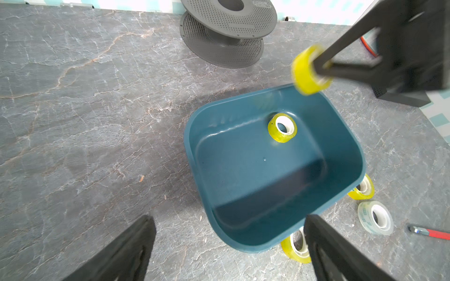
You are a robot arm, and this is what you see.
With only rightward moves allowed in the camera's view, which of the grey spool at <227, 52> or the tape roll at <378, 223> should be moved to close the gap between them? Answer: the grey spool
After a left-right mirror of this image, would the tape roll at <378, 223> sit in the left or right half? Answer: left
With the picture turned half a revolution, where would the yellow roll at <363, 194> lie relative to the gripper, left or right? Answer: left
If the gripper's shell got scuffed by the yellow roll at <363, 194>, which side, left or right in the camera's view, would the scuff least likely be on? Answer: left
